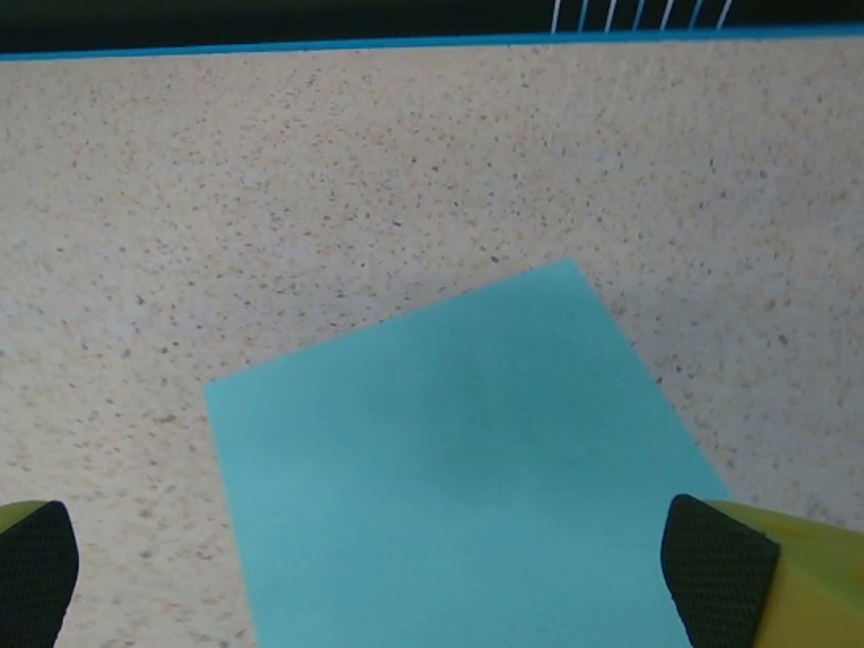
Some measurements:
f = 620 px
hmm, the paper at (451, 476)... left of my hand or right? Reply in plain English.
right
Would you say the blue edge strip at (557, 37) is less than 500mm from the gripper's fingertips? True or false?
True
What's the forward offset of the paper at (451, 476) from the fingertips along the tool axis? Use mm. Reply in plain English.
Something like 136mm.
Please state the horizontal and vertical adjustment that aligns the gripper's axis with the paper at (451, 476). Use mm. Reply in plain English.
Move 36mm right and 111mm down.
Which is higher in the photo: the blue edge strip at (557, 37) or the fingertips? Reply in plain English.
The blue edge strip at (557, 37) is higher in the photo.
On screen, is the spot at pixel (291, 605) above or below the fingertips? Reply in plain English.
In the image, the spot at pixel (291, 605) is below the fingertips.
